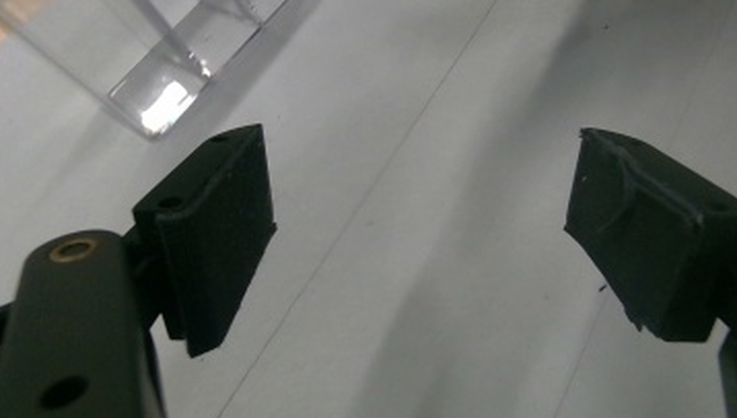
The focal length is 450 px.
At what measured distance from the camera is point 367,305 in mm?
158

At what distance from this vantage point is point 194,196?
0.080m

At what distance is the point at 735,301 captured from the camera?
0.070m

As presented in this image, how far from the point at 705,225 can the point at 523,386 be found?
0.083m

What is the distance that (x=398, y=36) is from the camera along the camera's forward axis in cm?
21.3

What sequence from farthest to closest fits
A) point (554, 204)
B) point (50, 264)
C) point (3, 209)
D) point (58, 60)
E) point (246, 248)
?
point (3, 209), point (58, 60), point (554, 204), point (246, 248), point (50, 264)

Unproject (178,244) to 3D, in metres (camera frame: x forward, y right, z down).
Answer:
(0.077, -0.032, 0.006)

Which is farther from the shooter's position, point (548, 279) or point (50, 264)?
point (548, 279)

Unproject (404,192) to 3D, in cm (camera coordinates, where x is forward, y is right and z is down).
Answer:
(17.4, 1.4, -0.6)

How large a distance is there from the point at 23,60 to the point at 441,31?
27.1 cm

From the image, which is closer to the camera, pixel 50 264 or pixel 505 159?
pixel 50 264

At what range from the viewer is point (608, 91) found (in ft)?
0.554

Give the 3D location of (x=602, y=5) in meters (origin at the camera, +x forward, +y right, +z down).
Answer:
(0.188, 0.103, -0.090)

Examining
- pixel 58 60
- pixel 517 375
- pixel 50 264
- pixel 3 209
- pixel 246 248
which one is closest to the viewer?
pixel 50 264

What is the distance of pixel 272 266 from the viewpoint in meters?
0.176

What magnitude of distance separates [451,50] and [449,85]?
0.021 meters

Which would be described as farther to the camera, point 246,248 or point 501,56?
point 501,56

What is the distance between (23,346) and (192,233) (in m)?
0.027

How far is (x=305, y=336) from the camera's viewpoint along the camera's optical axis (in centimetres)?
16.0

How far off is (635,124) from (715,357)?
8.3 cm

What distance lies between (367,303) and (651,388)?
0.295 ft

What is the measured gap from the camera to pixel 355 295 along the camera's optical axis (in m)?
0.161

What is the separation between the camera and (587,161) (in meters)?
0.099
